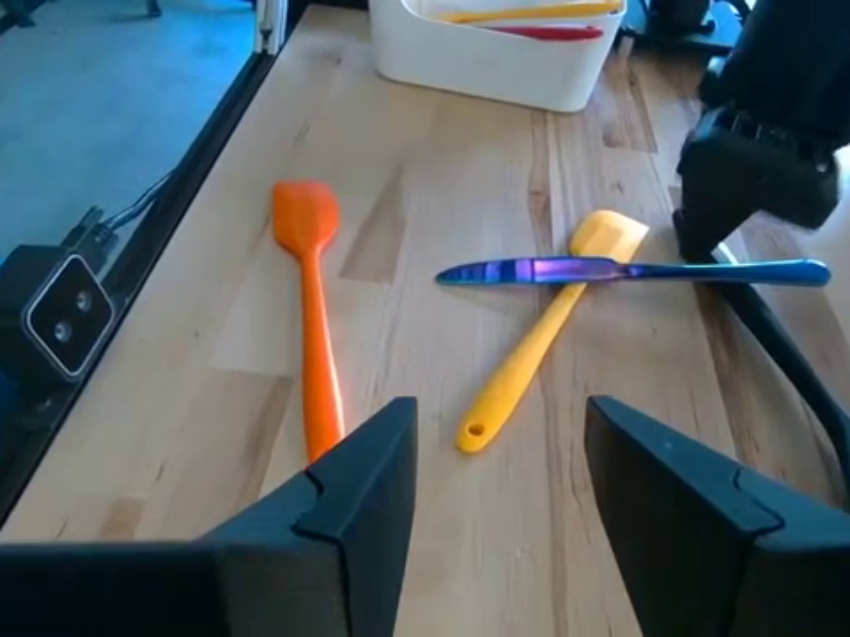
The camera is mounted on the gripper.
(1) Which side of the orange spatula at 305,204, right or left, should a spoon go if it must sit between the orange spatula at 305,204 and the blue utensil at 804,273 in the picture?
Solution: right
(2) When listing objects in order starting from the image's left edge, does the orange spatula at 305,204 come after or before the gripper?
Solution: before
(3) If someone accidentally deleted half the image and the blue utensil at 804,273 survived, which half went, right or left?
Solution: left
